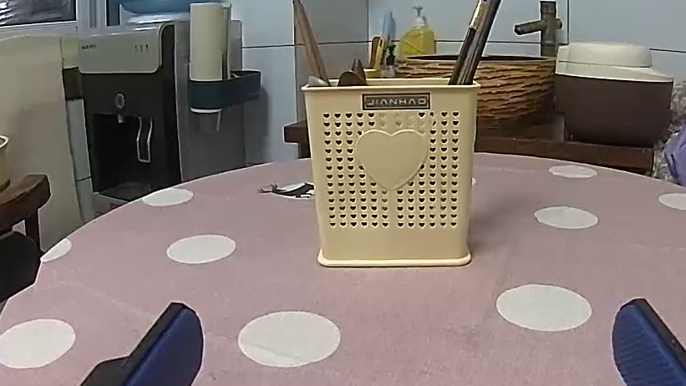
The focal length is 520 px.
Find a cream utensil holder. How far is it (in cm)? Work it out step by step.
Position in the image: (394, 145)
Edges: (389, 81), (392, 265)
Size in the image = sqrt((392 - 389)^2 + (265 - 81)^2) = 184 px
Real size: about 15.7 cm
Depth = focal length * real size / size in the image = 520 * 15.7 / 184 = 44.4 cm
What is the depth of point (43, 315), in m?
0.318
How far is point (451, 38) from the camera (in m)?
1.440
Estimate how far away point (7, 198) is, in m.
0.535
